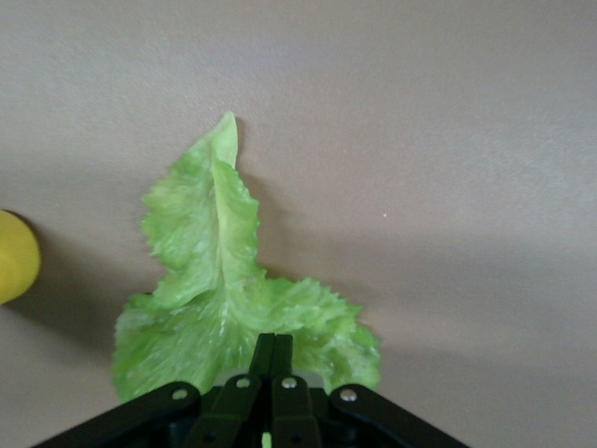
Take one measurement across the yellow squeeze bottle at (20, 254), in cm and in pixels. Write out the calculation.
Actual span ≈ 3.7 cm
Edges: (20, 219), (20, 295)
Span in pixels = 295 - 219 = 76 px
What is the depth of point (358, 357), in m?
0.17
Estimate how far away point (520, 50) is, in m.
0.16
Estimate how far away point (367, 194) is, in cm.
17.2
